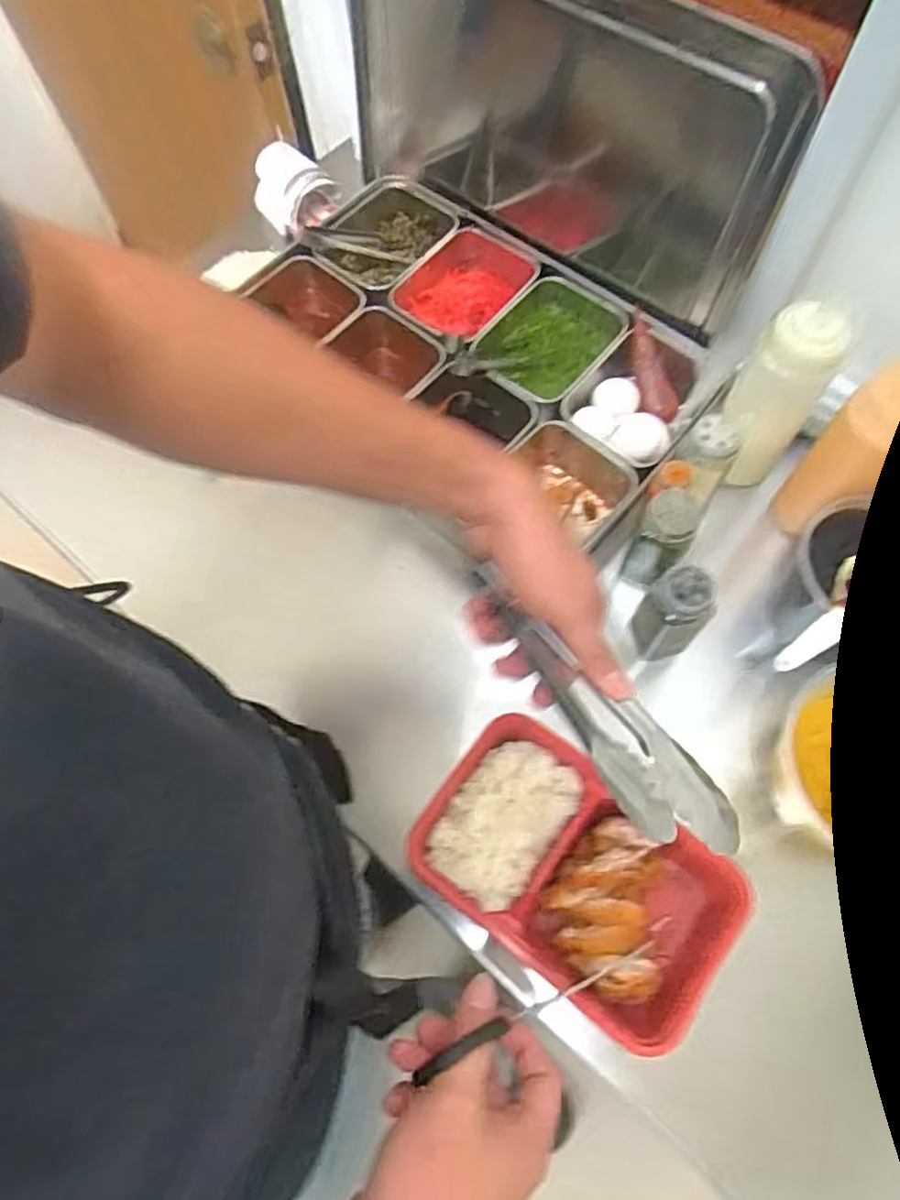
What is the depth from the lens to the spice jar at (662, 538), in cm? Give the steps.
Opposite edges: (684, 488), (642, 589)
True span across the view ≈ 8.8 cm
Span in the image = √((684 - 642)² + (589 - 488)²) = 109 px
Focal length ≈ 720 px
Distance from the camera = focal length · true span / span in the image = 720 · 8.8 / 109 = 58.1 cm
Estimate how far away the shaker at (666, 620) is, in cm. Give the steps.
Opposite edges: (709, 573), (637, 658)
True span across the view ≈ 8.7 cm
Span in the image = √((709 - 637)² + (658 - 573)²) = 111 px
Distance from the camera = focal length · true span / span in the image = 720 · 8.7 / 111 = 56.4 cm
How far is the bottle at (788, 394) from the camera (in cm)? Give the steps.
Opposite edges: (842, 308), (725, 484)
True span across the view ≈ 17.1 cm
Span in the image = √((842 - 725)² + (484 - 308)²) = 211 px
Distance from the camera = focal length · true span / span in the image = 720 · 17.1 / 211 = 58.4 cm
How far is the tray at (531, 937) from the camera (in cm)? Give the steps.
Opposite edges: (439, 787), (710, 983)
True span across the view ≈ 24.1 cm
Span in the image = √((710 - 439)² + (983 - 787)²) = 334 px
Distance from the camera = focal length · true span / span in the image = 720 · 24.1 / 334 = 52.0 cm
